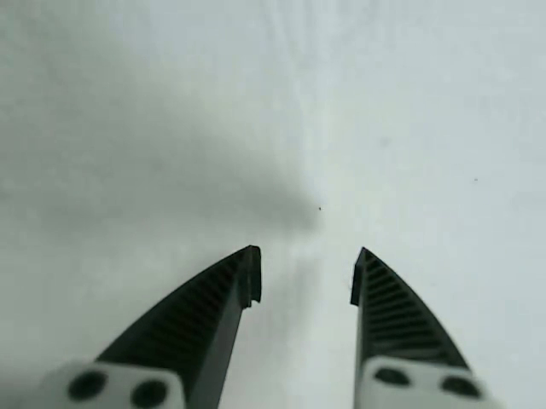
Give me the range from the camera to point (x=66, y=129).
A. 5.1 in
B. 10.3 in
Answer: A.
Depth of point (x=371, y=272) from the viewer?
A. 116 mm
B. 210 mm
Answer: A.
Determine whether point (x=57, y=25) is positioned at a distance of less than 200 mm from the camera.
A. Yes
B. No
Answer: A.
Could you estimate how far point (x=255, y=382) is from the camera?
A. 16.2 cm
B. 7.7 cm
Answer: A.
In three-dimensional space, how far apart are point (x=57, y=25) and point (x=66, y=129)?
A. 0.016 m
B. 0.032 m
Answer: B.
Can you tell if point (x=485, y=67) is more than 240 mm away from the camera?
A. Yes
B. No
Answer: B.
